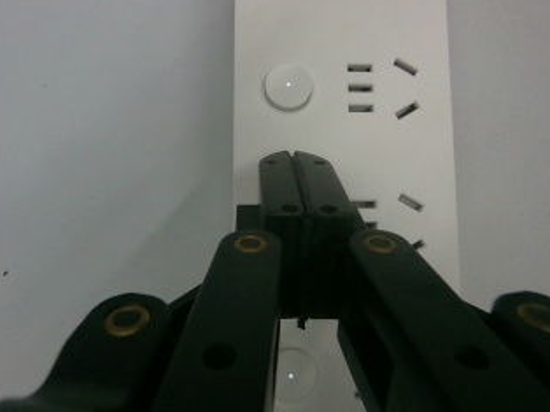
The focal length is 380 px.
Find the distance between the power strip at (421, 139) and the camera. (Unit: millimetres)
117 millimetres
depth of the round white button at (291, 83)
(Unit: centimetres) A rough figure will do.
12 centimetres
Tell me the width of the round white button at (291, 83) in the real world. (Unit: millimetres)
15 millimetres
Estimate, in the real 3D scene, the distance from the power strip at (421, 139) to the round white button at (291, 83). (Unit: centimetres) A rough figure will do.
4 centimetres
